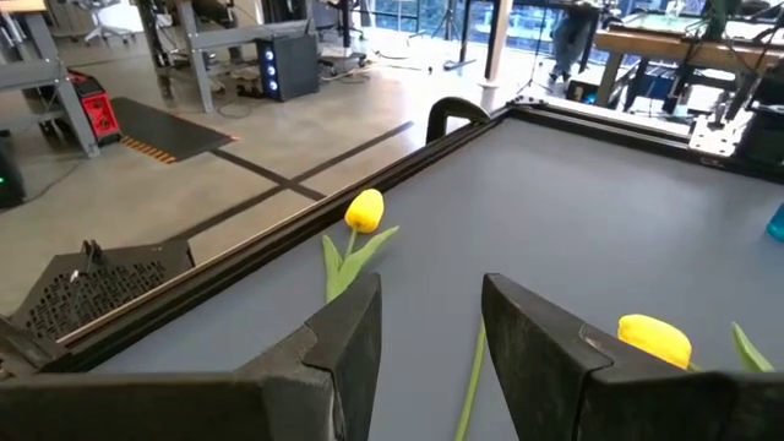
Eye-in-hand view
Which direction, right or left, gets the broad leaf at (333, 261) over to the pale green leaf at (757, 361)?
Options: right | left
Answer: right
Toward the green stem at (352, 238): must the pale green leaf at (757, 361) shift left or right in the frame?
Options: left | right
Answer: left
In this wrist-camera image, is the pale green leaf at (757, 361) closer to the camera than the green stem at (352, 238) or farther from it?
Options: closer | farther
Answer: closer
